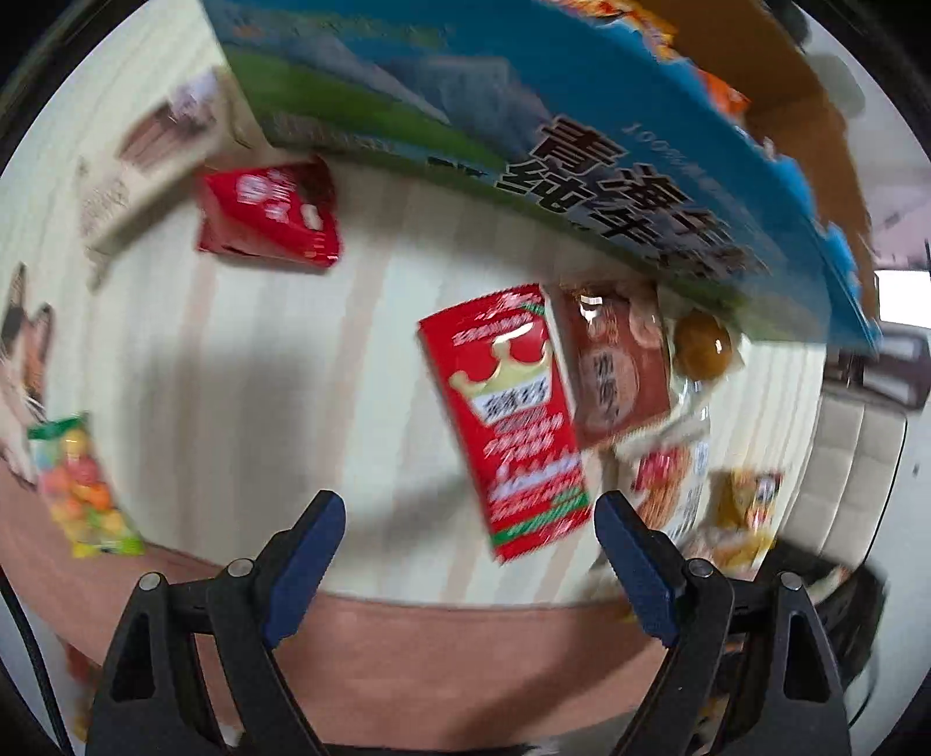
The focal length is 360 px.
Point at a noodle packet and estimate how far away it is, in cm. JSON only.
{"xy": [489, 348], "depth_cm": 15.7}
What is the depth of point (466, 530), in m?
0.17
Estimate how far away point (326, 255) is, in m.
0.13
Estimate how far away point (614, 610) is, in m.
0.21
